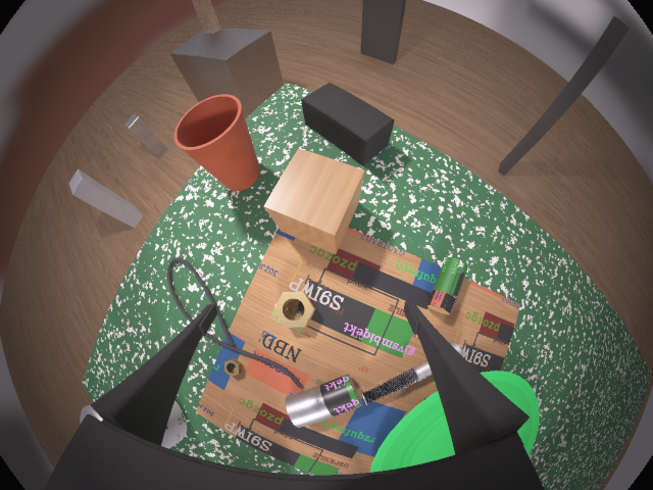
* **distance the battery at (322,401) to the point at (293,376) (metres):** 0.043
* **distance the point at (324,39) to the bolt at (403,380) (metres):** 2.665
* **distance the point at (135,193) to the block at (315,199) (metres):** 1.906
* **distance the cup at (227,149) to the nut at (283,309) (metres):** 0.151
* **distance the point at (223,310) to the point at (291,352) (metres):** 0.082
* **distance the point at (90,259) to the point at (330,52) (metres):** 2.699
